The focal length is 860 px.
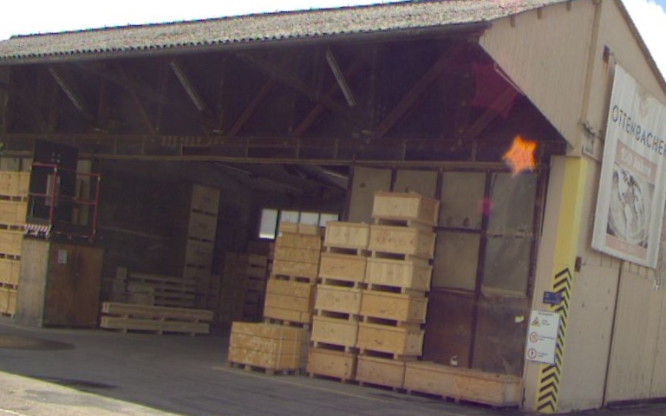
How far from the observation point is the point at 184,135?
70.9 feet

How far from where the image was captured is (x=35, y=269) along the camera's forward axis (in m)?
21.7

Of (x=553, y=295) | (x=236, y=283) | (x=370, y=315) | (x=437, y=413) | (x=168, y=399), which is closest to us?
(x=168, y=399)

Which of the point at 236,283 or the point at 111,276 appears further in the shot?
the point at 236,283

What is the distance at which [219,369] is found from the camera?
16.3 metres

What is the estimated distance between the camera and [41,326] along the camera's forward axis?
2128cm

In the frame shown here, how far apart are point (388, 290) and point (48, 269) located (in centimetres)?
913

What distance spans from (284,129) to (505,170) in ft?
19.7

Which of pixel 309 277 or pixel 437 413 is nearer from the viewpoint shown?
pixel 437 413

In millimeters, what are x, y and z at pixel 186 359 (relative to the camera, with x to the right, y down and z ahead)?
(-2965, 2999, 17964)

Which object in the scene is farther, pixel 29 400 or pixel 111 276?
pixel 111 276

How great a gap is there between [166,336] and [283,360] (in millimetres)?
8175

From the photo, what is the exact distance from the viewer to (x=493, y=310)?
1517 centimetres

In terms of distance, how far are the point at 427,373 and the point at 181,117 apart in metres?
9.81

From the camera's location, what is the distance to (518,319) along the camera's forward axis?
14859mm

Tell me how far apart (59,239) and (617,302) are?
43.1 feet

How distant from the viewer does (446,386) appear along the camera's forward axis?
14807mm

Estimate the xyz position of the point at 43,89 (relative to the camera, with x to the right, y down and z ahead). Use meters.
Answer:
(-6.65, -2.55, 22.04)

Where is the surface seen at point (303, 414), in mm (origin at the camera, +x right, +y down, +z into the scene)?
(-399, 2653, 11401)

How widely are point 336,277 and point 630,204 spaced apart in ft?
19.1

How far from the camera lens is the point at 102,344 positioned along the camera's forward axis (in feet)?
63.5

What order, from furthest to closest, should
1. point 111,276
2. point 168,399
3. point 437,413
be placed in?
1. point 111,276
2. point 437,413
3. point 168,399

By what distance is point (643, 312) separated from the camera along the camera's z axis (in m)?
17.1
